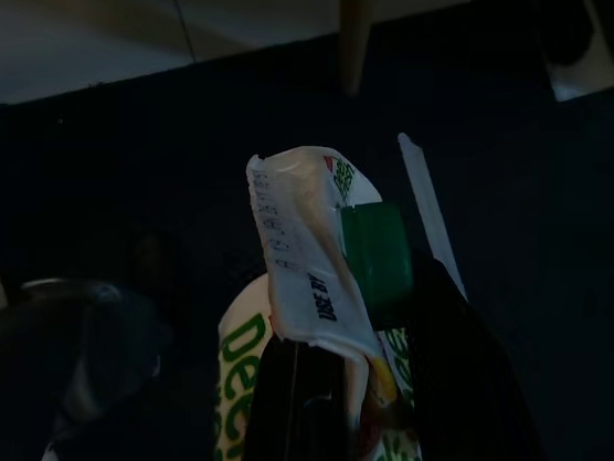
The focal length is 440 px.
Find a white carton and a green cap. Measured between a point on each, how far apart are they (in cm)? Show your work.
White carton: pixel (305, 251), depth ~ 7.8 cm
Green cap: pixel (372, 251), depth ~ 8.2 cm
Offset across the image ~ 1.2 cm
Depth offset = 8.2 - 7.8 = 0.4 cm
Straight-line distance = sqrt(offset across the image**2 + depth offset**2) = sqrt(1.2**2 + 0.4**2) = 1.3 cm
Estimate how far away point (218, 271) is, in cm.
67.7
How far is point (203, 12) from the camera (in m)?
0.674
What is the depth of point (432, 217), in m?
0.729
